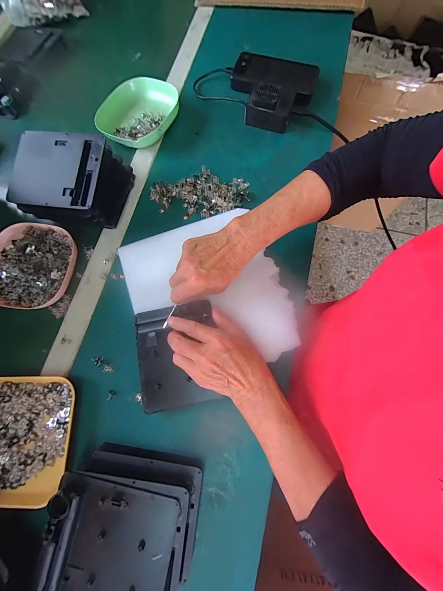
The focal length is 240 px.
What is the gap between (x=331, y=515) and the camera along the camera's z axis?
22.3 cm

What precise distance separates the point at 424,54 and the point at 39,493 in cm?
155.7

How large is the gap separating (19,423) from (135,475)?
0.18 m

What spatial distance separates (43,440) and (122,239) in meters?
0.30

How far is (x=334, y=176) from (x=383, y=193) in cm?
7.9

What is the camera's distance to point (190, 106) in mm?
445

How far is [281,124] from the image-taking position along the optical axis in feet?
1.38

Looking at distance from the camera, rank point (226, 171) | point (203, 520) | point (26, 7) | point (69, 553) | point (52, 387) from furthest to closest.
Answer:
point (26, 7) > point (226, 171) > point (52, 387) > point (203, 520) > point (69, 553)

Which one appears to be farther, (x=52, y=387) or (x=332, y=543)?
(x=52, y=387)

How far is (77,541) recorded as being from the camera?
9.73 inches

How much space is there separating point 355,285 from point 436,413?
1.05 m

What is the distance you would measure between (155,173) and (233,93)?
23.7 centimetres

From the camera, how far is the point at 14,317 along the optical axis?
36.3 centimetres

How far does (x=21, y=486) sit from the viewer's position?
0.30 m

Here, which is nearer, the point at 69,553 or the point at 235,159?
the point at 69,553

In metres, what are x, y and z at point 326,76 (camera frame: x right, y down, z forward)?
(0.206, -0.432, 0.466)

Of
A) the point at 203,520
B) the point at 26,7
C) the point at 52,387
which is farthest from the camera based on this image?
the point at 26,7

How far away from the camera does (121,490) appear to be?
0.846 ft

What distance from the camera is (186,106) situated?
44.4 centimetres

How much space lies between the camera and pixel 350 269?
3.694 ft

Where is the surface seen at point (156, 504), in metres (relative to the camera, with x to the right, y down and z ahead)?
(-0.070, 0.222, 0.254)

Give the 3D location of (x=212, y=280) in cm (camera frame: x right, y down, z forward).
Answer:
(-1.1, -1.8, 29.2)

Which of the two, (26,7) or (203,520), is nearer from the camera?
(203,520)
